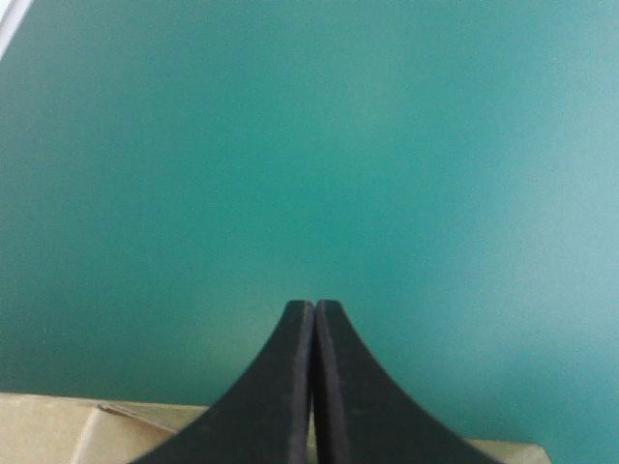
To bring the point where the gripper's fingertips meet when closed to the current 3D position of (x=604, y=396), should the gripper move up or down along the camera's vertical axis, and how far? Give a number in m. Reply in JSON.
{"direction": "down", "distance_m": 0.059}

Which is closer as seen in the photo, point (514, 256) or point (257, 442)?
point (257, 442)

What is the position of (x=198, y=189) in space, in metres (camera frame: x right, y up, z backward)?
(-0.095, 0.017, -0.413)

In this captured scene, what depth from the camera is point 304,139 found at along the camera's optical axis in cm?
37.4

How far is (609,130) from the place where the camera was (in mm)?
271

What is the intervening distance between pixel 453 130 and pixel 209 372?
24.2cm

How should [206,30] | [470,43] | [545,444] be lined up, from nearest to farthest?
1. [545,444]
2. [470,43]
3. [206,30]

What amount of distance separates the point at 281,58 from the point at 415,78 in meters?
0.127

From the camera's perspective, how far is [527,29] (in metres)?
0.315

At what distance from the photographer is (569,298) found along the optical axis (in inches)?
10.03

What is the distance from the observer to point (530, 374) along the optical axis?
0.829 feet

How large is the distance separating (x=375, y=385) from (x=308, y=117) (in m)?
0.316

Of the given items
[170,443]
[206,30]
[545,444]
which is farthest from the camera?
[206,30]

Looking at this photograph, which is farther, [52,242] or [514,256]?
[52,242]

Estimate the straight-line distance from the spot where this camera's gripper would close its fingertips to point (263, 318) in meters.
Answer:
0.226

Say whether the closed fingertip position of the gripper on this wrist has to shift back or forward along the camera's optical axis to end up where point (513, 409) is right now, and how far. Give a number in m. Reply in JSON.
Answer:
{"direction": "forward", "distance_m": 0.130}

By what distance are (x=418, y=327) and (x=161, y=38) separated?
401mm

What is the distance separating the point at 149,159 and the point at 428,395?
325 mm

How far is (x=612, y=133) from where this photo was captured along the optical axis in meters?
0.270

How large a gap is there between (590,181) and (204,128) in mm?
306

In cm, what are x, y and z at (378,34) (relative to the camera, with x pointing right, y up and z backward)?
(5.4, 13.6, -37.2)

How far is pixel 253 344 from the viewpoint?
1.108 ft

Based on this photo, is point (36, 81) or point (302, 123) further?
point (36, 81)

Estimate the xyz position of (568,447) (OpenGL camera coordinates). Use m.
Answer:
(0.127, -0.116, -0.236)

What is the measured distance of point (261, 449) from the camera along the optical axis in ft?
0.202

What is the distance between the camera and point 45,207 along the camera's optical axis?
20.24 inches

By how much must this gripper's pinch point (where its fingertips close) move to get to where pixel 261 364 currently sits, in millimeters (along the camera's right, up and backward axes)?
(-10, 4, 35)
